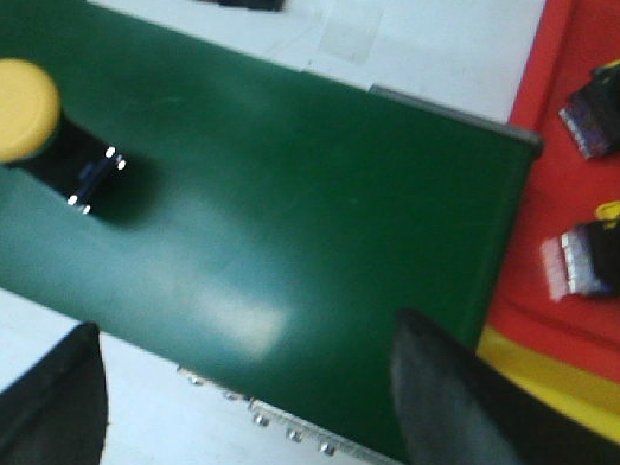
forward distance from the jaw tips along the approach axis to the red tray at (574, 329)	6.1 in.
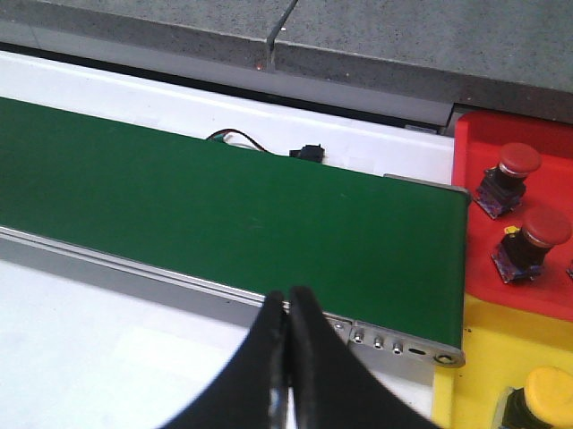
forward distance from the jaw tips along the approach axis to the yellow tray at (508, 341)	8.5 in.
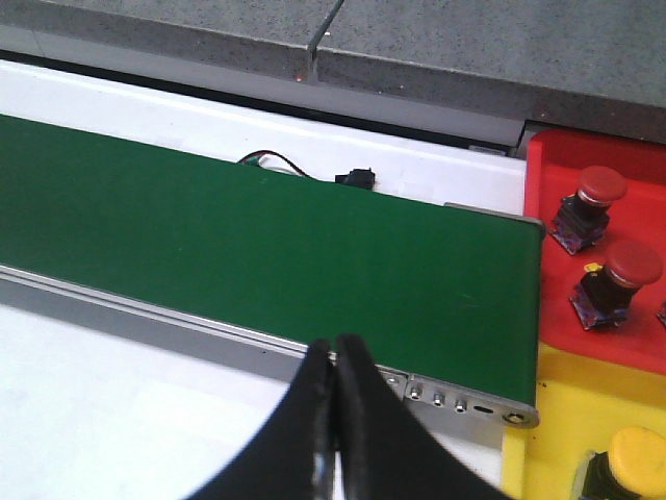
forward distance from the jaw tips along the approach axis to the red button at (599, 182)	12.1 in.
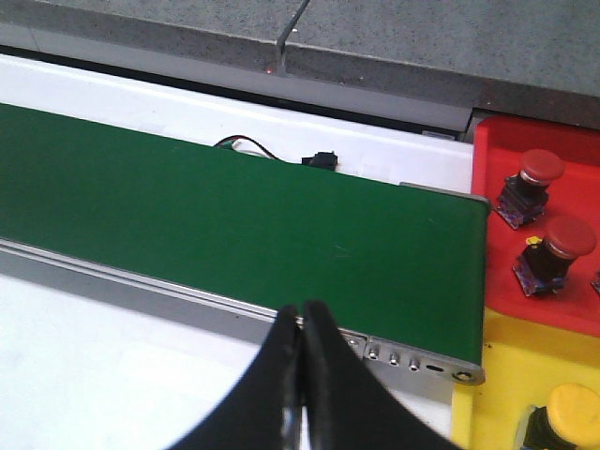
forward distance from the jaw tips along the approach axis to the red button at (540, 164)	12.1 in.
